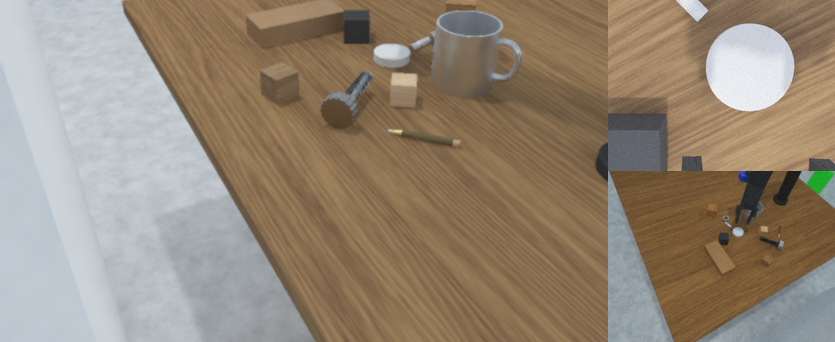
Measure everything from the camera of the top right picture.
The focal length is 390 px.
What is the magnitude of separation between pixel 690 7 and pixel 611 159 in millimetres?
110

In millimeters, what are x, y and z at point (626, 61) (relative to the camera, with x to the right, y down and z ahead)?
(-67, -17, 271)

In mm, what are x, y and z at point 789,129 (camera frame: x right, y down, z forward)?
(48, 31, 284)

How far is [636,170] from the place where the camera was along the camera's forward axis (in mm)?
240

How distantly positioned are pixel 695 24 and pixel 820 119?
4.32 inches

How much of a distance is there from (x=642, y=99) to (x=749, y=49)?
0.083m

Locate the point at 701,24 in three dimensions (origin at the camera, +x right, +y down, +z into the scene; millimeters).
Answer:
(-13, -42, 269)

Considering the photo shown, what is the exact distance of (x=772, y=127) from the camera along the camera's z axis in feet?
0.929

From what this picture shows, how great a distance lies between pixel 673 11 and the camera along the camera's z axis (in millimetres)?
267

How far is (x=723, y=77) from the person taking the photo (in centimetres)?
26.2

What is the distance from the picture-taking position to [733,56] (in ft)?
0.852

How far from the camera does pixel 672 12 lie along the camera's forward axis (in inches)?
10.51

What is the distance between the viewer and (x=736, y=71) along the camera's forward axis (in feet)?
0.857

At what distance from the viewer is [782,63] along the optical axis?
0.858 feet

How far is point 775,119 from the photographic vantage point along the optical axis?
0.282 metres
